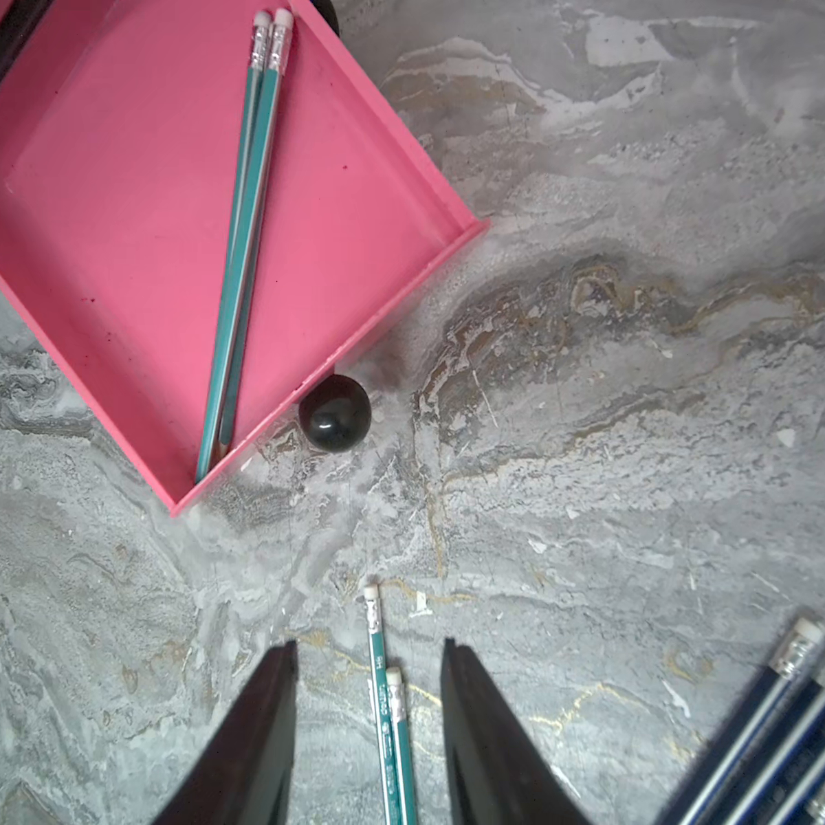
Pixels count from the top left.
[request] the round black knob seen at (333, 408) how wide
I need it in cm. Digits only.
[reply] 2.9
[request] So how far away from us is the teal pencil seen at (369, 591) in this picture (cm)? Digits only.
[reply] 22.4
